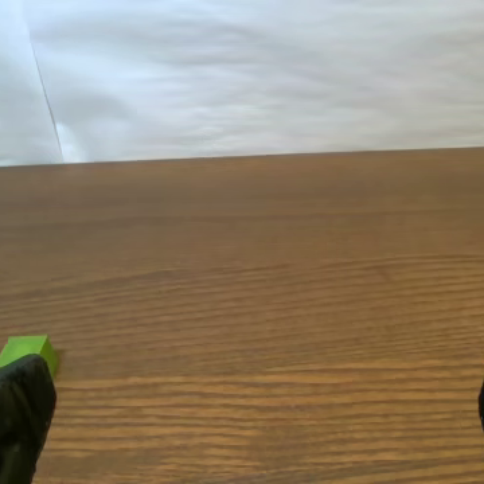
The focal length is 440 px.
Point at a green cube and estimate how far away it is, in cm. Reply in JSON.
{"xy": [22, 344], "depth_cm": 30.5}
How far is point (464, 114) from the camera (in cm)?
61.8
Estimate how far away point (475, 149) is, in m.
0.635
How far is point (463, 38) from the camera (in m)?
0.560
